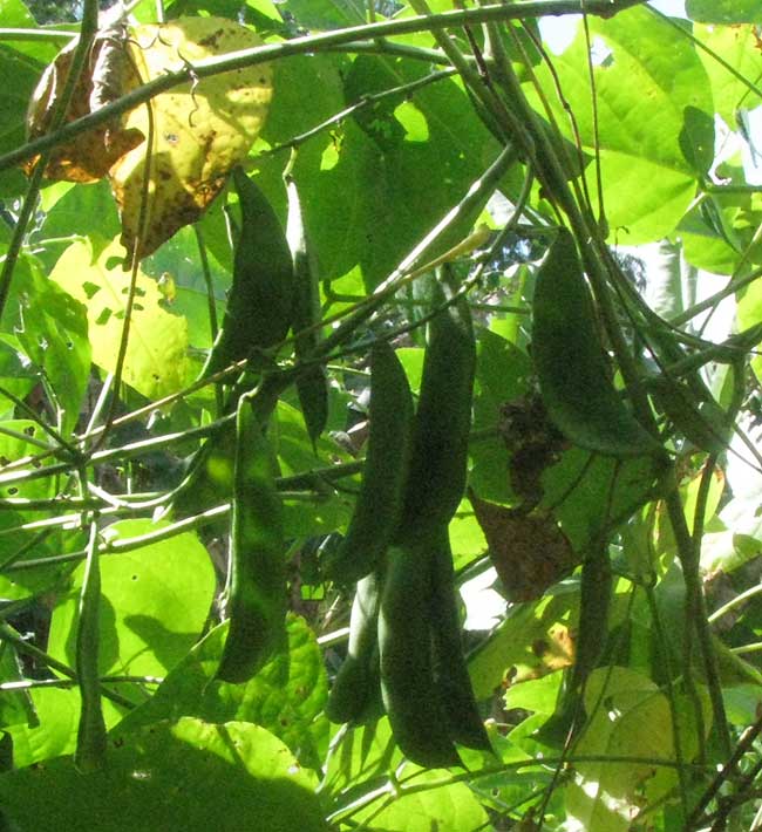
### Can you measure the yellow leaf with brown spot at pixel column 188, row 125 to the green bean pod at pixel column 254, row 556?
About 17.4 centimeters.

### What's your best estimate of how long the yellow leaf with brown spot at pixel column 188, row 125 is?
About 9.3 centimeters.

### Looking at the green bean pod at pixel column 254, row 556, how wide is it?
About 1.7 centimeters.

